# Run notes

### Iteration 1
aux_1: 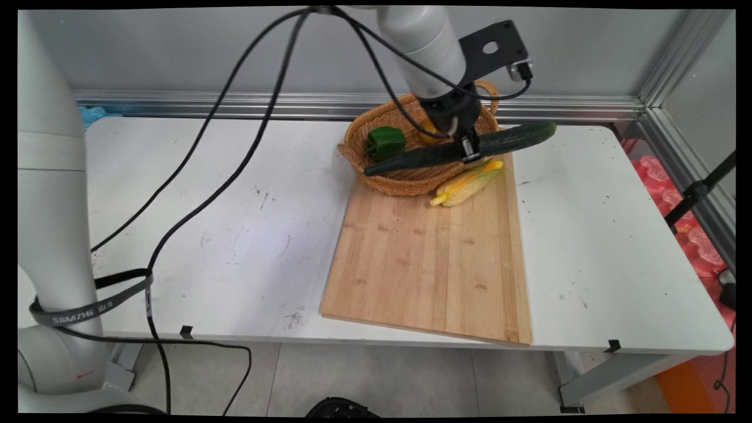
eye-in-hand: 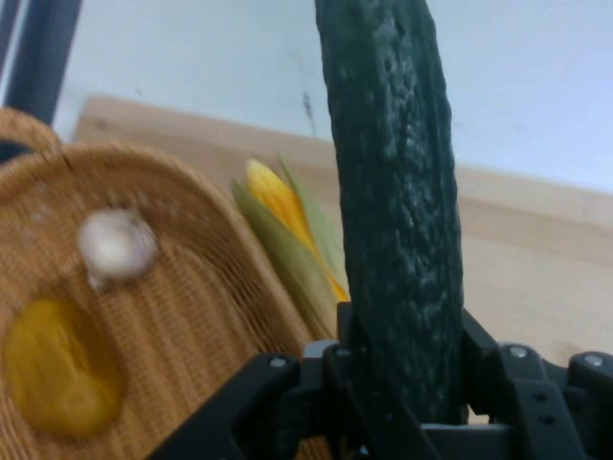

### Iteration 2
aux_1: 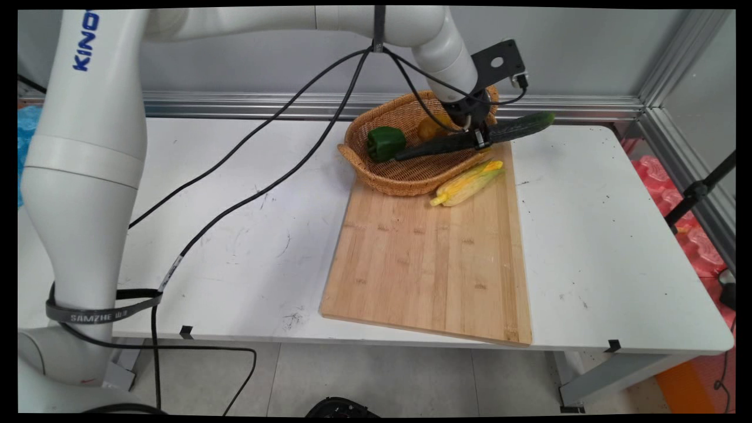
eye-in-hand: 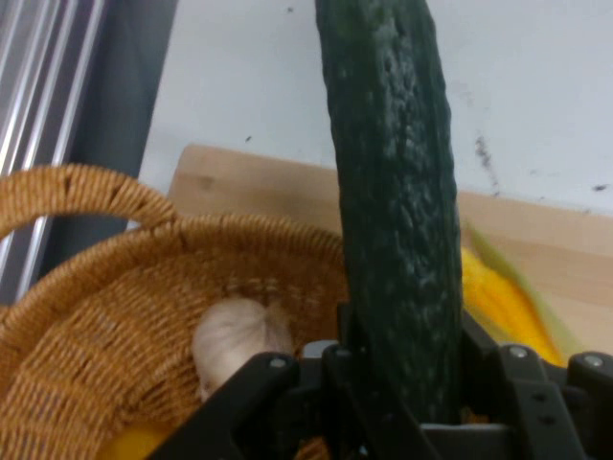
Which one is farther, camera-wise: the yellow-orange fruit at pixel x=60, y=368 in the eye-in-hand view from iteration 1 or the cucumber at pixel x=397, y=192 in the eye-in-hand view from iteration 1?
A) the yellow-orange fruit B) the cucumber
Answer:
A) the yellow-orange fruit
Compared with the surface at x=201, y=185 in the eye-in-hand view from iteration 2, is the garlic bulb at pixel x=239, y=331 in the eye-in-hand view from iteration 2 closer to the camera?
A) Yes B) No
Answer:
A) Yes
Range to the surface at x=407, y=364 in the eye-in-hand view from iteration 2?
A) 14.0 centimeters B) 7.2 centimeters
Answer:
A) 14.0 centimeters
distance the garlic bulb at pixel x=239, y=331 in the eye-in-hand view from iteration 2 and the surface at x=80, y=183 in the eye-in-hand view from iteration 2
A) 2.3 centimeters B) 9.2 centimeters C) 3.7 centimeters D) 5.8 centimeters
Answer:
B) 9.2 centimeters
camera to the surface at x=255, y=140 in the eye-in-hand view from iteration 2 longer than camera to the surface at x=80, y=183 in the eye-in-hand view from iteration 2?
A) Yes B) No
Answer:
A) Yes
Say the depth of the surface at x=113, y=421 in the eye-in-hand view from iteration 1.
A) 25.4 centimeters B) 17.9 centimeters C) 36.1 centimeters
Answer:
C) 36.1 centimeters
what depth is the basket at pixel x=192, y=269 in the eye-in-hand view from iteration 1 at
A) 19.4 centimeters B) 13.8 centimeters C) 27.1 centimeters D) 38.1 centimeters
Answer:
D) 38.1 centimeters
